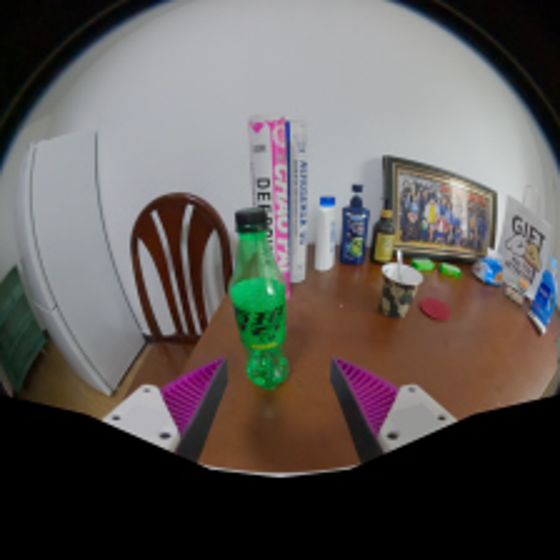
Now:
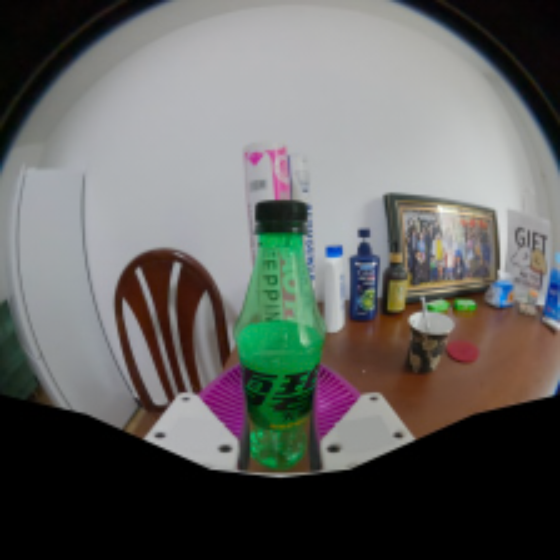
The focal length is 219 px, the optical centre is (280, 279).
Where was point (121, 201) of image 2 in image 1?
[135, 152]
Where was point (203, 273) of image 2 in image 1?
[213, 214]
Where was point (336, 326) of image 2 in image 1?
[325, 265]
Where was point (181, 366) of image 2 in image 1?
[189, 297]
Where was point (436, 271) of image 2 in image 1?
[426, 232]
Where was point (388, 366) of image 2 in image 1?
[362, 305]
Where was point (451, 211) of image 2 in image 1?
[449, 181]
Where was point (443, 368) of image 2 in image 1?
[412, 318]
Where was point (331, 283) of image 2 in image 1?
[322, 229]
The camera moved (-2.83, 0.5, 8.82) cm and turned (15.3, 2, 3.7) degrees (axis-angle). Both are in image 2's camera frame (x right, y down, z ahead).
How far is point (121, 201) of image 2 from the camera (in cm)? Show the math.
In image 1: (135, 152)
Lens distortion: too large to triangulate
Estimated depth ~ 68.9 cm
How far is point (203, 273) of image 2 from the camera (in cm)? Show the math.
In image 1: (213, 214)
Lens distortion: small
Without the rotation = (213, 214) rotated by (-15.3, -2, -3.7) degrees = (205, 278)
Parallax in y = 278 - 273 = 5 px, too small to triangulate
Estimated depth ~ 60.0 cm
